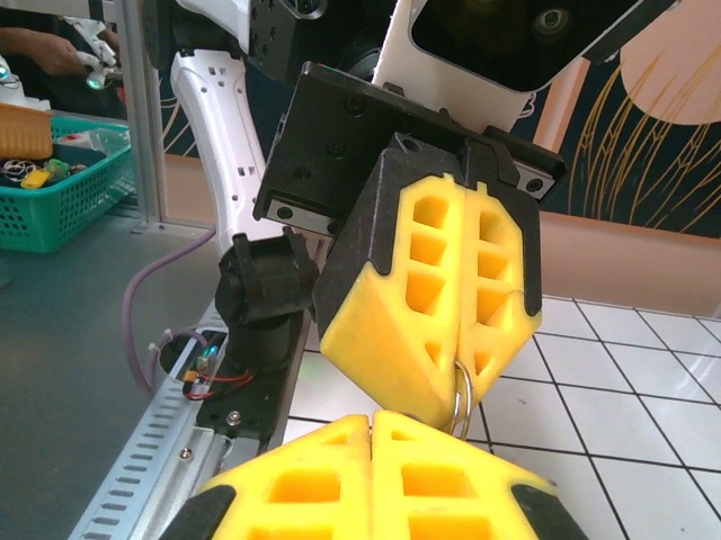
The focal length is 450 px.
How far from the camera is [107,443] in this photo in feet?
1.231

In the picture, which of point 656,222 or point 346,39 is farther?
point 656,222

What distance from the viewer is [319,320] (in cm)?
13.1

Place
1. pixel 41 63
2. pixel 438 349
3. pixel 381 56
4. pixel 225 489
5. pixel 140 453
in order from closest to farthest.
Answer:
pixel 225 489, pixel 438 349, pixel 381 56, pixel 140 453, pixel 41 63

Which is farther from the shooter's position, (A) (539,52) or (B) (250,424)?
(B) (250,424)

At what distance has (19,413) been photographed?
0.388m

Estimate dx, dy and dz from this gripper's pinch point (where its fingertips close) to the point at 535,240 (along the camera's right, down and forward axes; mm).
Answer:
(47, -44, 31)

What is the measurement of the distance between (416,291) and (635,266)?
785 mm

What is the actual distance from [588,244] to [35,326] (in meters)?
0.784

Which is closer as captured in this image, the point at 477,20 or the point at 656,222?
the point at 477,20

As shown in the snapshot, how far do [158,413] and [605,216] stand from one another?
0.694 m

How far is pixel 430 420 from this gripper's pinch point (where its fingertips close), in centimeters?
1.6

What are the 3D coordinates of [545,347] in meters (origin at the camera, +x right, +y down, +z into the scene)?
(0.245, 0.096, 0.585)

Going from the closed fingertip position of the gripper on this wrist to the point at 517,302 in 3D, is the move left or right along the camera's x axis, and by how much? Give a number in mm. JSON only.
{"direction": "right", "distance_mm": 38}

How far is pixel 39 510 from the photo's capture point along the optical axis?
0.322 metres

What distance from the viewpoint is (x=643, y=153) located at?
0.664m

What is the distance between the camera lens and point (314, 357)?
50.5 centimetres

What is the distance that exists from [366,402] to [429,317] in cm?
37.4

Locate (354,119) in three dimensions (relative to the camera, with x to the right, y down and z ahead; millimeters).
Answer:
(-2, -45, 130)

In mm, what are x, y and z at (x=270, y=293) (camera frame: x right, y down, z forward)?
(-77, 16, 387)

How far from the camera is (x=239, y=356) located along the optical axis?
1.452 feet

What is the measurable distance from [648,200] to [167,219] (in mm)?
777

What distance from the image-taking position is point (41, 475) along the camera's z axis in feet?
1.127

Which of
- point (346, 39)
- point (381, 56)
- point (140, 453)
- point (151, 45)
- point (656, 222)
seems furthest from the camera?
point (656, 222)

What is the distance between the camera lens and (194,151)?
0.691 meters

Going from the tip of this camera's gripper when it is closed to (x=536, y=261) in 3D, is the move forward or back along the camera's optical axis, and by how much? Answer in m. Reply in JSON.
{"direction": "forward", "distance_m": 0.028}

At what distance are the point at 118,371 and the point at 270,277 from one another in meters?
0.199
